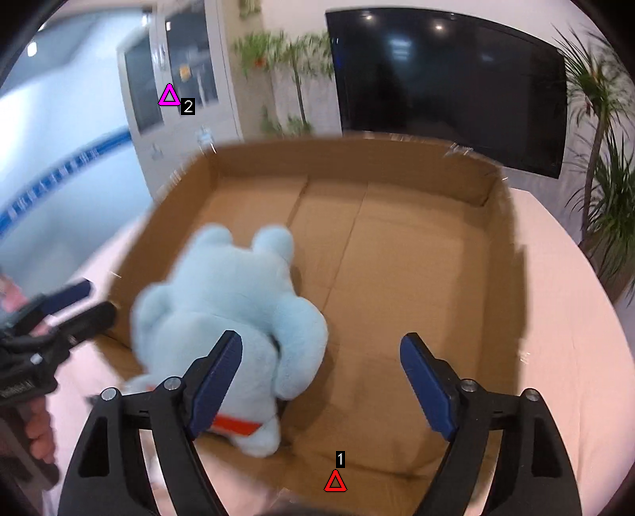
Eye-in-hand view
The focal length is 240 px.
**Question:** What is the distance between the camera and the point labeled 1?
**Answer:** 15.5 cm

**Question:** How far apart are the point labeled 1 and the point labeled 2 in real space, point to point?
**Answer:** 144.8 cm

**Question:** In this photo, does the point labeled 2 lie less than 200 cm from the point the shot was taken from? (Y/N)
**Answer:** Y

